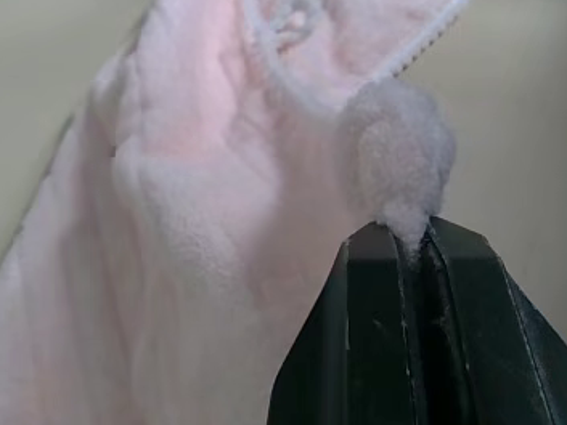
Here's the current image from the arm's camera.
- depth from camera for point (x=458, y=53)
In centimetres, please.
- I'd estimate 31.3 cm.
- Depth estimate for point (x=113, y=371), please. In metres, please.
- About 0.191 m from the camera.
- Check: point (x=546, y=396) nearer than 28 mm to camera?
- no
